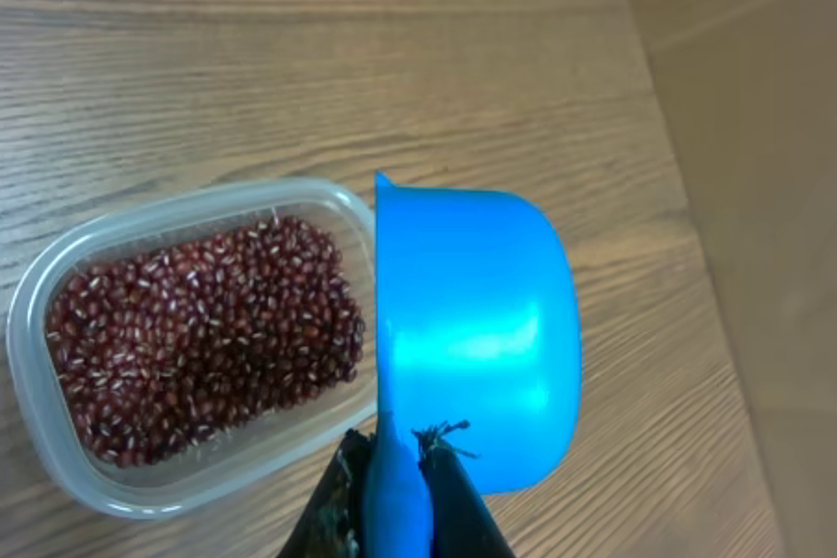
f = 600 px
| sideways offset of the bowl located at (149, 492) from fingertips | Left by 99 millimeters. |
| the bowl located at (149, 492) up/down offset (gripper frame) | Down by 105 millimeters. |
